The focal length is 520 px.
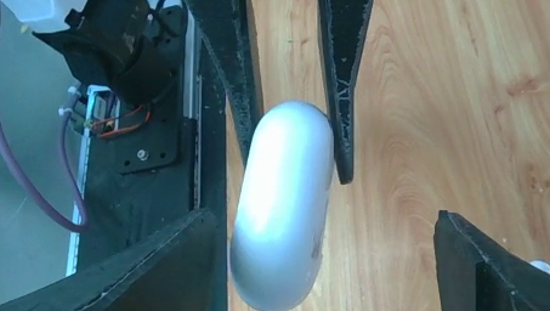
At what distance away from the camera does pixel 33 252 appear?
21.74 inches

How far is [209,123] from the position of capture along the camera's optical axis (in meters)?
0.551

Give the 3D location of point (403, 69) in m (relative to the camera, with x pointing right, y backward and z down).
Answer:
(0.123, -0.486, -0.081)

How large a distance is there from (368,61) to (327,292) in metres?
0.224

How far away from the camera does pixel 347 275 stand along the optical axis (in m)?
0.427

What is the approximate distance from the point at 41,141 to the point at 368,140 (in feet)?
1.213

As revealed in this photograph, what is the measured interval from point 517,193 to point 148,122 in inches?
14.47

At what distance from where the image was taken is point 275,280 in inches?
5.85

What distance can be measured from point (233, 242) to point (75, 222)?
431 millimetres

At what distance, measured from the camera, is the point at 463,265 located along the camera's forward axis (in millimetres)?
102

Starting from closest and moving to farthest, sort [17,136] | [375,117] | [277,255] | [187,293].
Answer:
1. [187,293]
2. [277,255]
3. [375,117]
4. [17,136]

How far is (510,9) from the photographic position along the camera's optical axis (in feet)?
1.543

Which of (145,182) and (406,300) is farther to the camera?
(145,182)

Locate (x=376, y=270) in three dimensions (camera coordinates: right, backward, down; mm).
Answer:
(84, -420, 94)

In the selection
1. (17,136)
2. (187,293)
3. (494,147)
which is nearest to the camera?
(187,293)

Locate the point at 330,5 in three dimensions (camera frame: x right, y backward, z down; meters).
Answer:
(0.016, -0.149, -0.043)

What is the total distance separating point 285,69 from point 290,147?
0.388 metres

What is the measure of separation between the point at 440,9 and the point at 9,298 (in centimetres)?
50.8

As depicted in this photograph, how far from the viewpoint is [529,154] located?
1.346ft

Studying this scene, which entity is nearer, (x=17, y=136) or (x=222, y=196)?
(x=222, y=196)

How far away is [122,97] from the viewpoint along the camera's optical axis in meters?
0.551

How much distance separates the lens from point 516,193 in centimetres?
40.2
